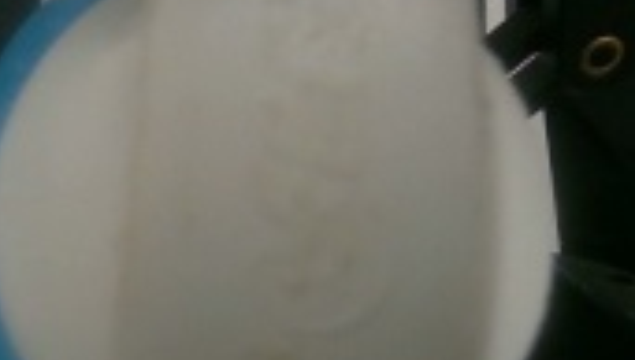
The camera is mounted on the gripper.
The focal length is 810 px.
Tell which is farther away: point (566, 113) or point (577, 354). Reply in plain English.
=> As for point (566, 113) and point (577, 354), the farther away is point (566, 113).
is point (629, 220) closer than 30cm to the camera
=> no
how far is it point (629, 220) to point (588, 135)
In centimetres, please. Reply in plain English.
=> Going straight from point (629, 220) to point (588, 135) covers 5.5cm.
